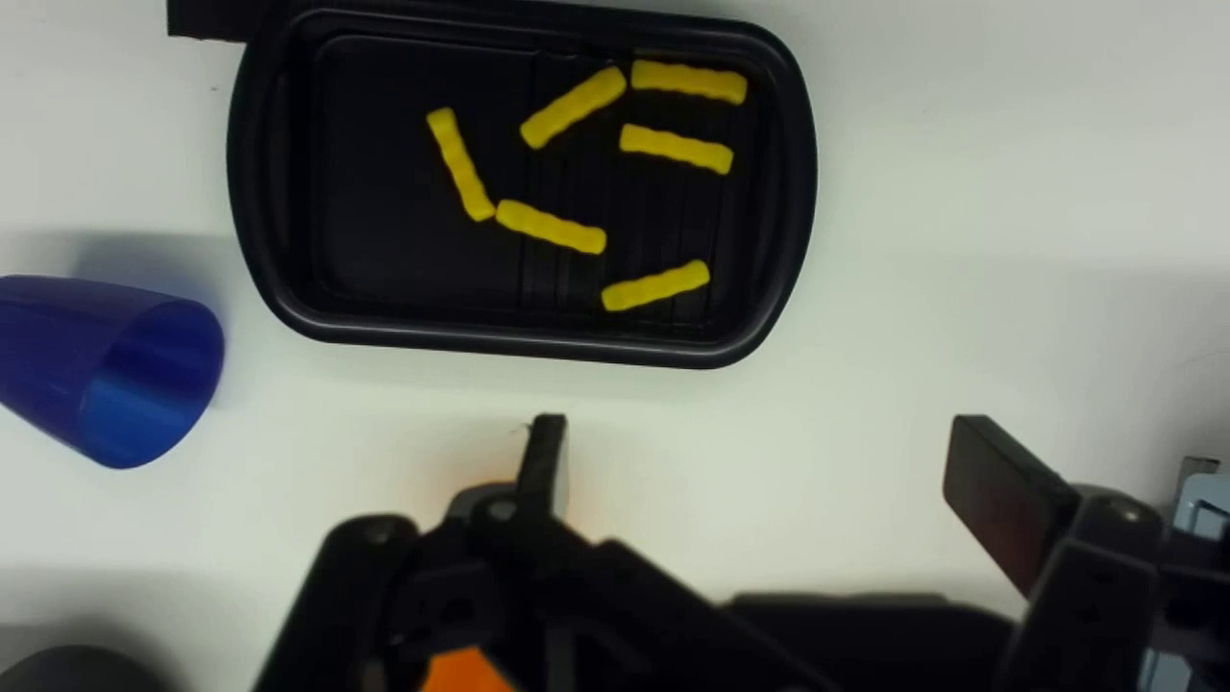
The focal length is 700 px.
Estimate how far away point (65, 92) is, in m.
0.326
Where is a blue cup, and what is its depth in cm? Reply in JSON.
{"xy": [96, 364], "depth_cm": 27.2}
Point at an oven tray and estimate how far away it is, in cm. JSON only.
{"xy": [383, 259], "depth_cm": 34.6}
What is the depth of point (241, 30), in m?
0.324
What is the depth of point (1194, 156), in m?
0.352
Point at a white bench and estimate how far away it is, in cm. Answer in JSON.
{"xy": [913, 239], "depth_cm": 35.6}
